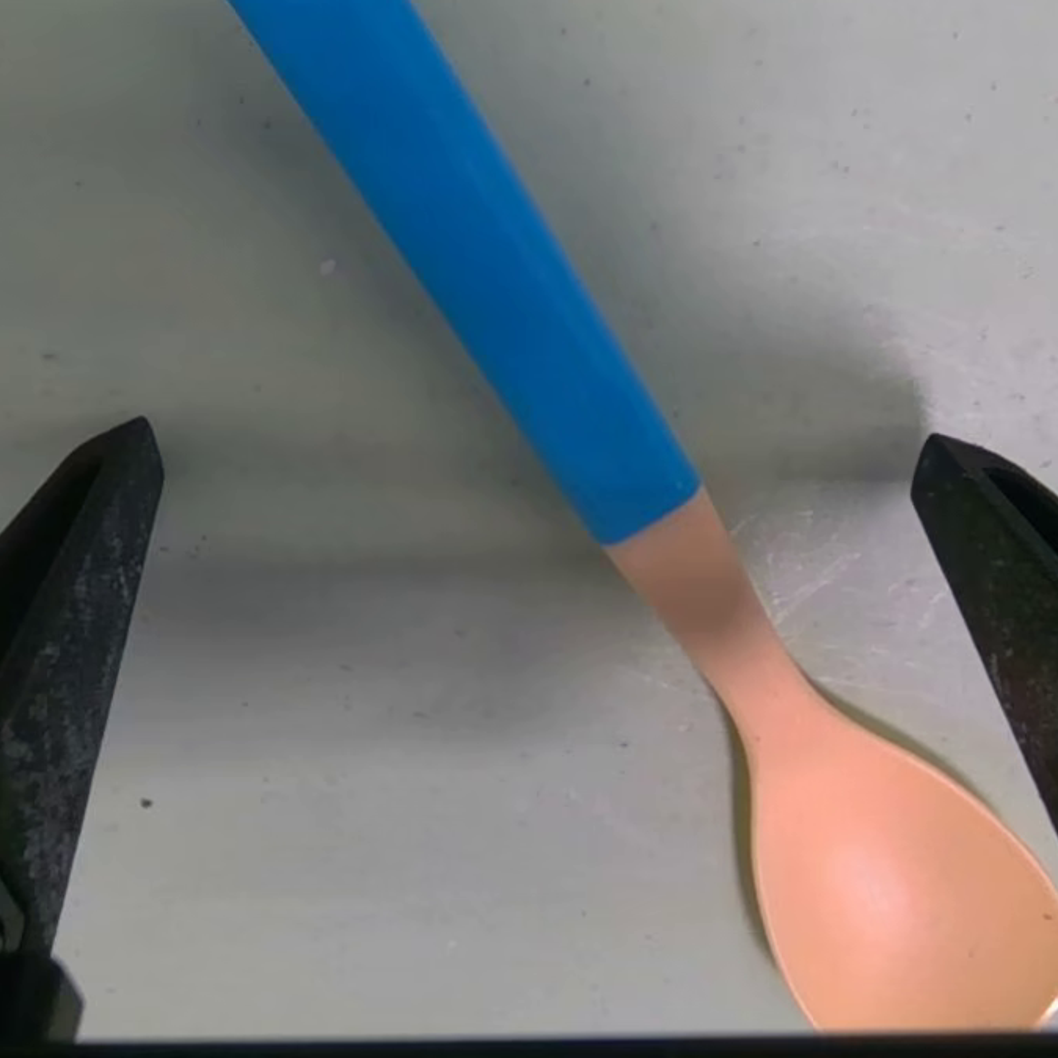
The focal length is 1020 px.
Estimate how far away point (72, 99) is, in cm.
11.0
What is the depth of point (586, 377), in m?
0.107
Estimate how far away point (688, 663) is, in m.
0.138
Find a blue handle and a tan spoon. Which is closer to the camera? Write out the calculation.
Blue handle: pixel (331, 19), depth ≈ 9.0 cm
Tan spoon: pixel (904, 890), depth ≈ 14.5 cm
Compare the depths: 9.0 < 14.5
Answer: blue handle
